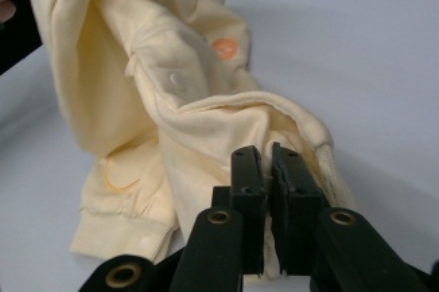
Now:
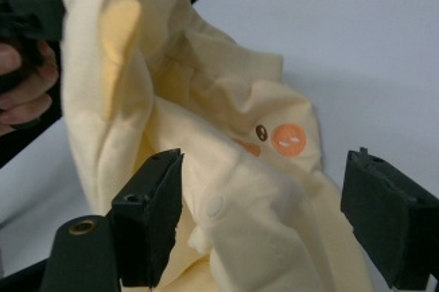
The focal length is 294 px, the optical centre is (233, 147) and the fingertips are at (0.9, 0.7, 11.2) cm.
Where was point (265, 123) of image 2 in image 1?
[208, 36]
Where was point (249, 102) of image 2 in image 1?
[194, 15]
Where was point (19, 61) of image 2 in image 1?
out of view
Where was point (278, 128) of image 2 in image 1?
[216, 41]
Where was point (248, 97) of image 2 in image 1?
[193, 11]
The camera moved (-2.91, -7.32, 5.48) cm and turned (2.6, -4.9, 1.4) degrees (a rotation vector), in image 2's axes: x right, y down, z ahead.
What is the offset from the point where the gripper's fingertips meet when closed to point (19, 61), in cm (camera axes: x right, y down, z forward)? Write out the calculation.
Same point in image 1: out of view, so can't triangulate
Depth by eye ≈ 20.7 cm
Right of the camera ≈ -15.3 cm
Down from the camera ≈ -6.2 cm
Offset = (right, down, depth) - fingertips = (-15.3, -6.2, 20.7) - (0.9, 0.7, 11.2) = (-16.2, -6.9, 9.5) cm
Is that point where the fingertips would close? no
